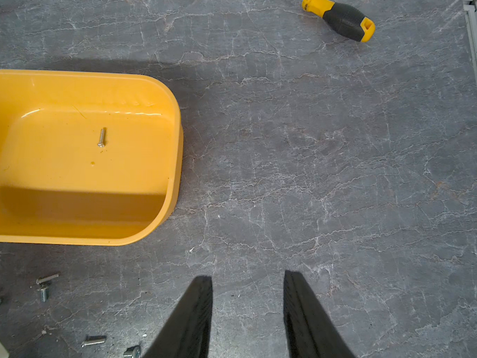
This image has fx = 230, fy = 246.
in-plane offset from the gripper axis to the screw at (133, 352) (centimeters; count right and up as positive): (-12.5, -19.8)
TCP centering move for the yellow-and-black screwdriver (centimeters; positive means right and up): (12.9, 10.8)
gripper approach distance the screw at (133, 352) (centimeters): 7.6
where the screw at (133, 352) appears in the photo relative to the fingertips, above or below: below
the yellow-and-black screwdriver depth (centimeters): 32.9
